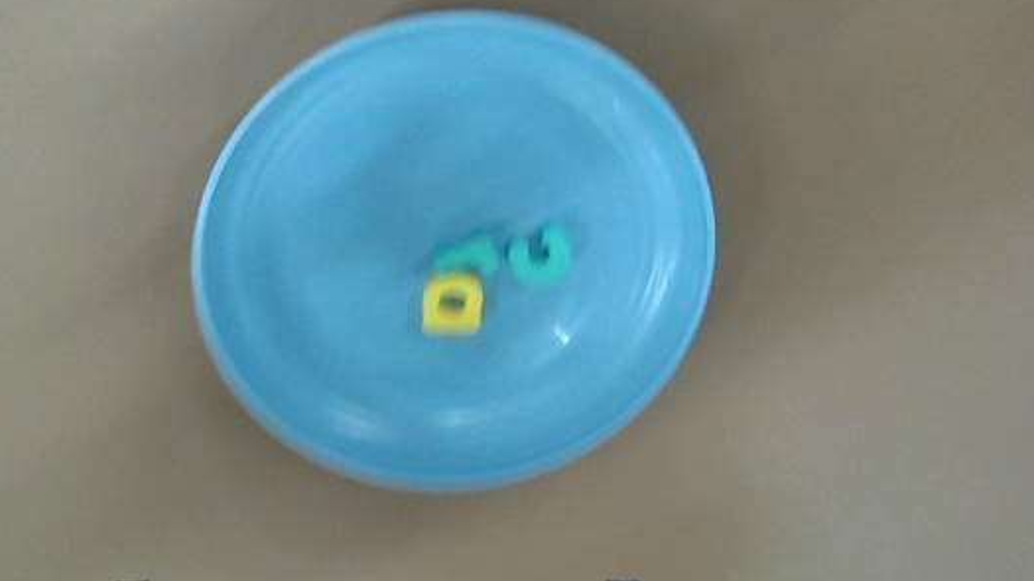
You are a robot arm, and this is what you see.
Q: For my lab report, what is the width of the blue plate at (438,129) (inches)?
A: 7.7 in or so.
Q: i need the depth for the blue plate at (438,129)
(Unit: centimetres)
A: Roughly 28.3 cm from the viewpoint.
